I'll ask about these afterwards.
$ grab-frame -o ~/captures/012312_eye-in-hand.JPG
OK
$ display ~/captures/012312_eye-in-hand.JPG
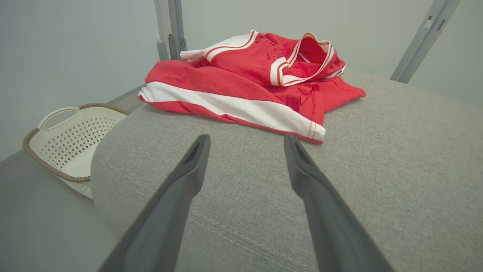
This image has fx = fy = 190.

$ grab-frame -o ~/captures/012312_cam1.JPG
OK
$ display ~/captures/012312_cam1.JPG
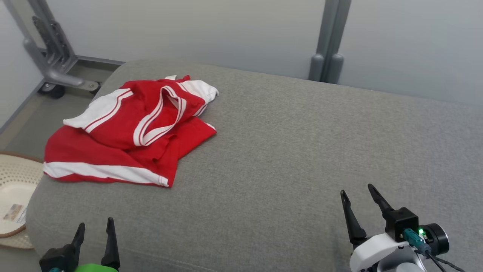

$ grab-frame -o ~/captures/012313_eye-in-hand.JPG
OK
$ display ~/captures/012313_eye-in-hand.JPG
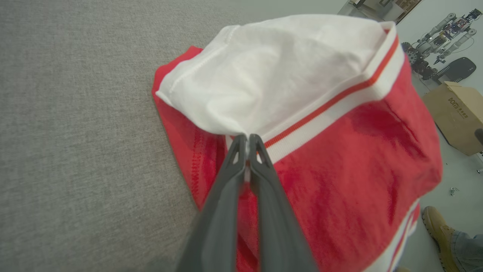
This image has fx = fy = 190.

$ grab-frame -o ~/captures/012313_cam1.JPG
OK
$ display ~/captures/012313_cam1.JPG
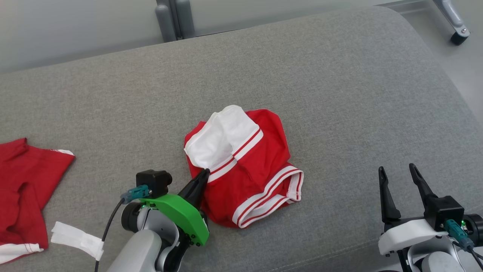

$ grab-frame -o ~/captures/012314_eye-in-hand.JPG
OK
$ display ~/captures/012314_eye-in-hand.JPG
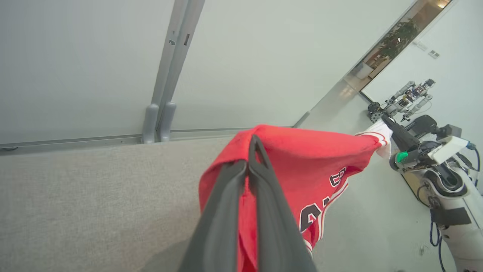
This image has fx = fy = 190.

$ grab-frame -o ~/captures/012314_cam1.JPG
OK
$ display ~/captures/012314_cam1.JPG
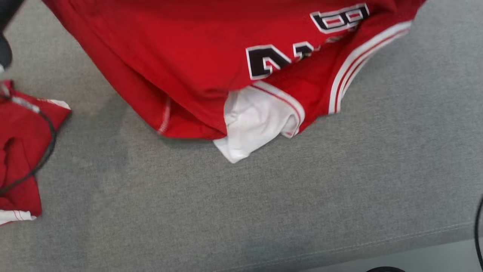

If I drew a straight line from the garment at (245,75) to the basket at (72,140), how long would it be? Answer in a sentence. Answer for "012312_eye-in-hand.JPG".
The garment at (245,75) and the basket at (72,140) are 55.4 cm apart.
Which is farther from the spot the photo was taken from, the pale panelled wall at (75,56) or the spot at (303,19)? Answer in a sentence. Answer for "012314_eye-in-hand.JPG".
From the camera's viewpoint, the farther of the pale panelled wall at (75,56) and the spot at (303,19) is the spot at (303,19).
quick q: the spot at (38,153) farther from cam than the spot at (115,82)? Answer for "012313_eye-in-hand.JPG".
No
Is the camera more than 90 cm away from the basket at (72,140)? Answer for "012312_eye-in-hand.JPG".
No
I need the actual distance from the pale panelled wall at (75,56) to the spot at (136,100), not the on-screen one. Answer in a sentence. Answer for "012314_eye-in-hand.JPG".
The distance from the pale panelled wall at (75,56) to the spot at (136,100) is 19.8 cm.
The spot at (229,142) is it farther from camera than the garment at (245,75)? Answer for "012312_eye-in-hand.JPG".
No
